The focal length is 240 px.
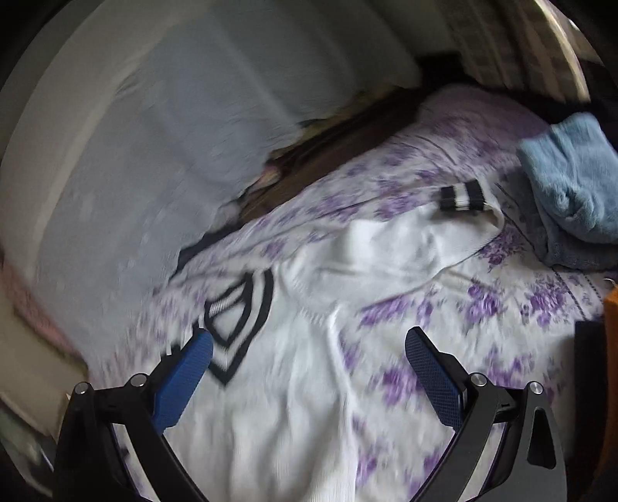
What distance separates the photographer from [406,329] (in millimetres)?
215

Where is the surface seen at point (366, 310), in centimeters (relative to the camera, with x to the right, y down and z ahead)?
(6.3, 5.4, 25.8)

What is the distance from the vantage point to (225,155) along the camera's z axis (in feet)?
1.873

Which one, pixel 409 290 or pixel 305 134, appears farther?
pixel 305 134

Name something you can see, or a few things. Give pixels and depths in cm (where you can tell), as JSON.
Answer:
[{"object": "black-striped cuff", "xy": [462, 197], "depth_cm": 25.2}, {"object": "sweater", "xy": [309, 348], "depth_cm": 26.1}, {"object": "orange garment", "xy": [610, 348]}, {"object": "folded light blue cloth", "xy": [571, 185]}]

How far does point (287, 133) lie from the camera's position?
1.789ft

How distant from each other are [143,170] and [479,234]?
32.12 inches

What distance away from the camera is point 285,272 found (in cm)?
38.1

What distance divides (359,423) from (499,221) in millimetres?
266

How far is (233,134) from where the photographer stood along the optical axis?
1.767ft

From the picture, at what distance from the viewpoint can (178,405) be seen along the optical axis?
0.071 meters

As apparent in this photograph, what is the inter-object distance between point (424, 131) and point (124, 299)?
1.119 metres

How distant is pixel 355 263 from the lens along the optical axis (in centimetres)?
31.4

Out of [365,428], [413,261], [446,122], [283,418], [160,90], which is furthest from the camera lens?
[160,90]

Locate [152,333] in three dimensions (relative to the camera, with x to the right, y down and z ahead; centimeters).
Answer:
(-43.1, 19.4, 52.1)

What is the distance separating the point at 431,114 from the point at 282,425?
598 mm

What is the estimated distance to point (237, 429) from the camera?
0.715ft

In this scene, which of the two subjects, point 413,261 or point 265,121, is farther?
point 265,121
